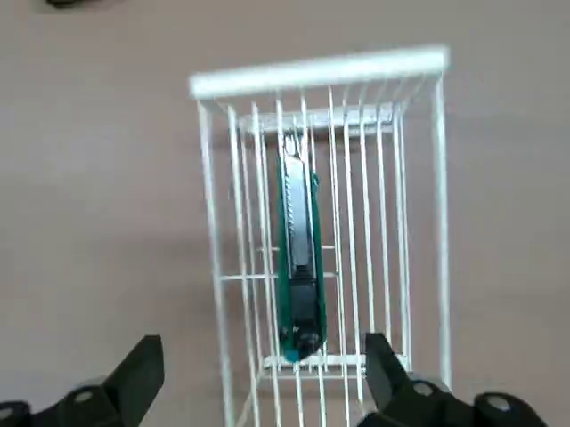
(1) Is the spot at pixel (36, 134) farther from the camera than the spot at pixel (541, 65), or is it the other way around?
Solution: the spot at pixel (36, 134)
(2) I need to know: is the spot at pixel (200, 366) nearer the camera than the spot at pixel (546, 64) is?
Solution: nope
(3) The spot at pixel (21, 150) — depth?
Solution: about 45.3 centimetres
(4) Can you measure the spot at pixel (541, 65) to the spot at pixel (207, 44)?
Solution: about 38.0 centimetres
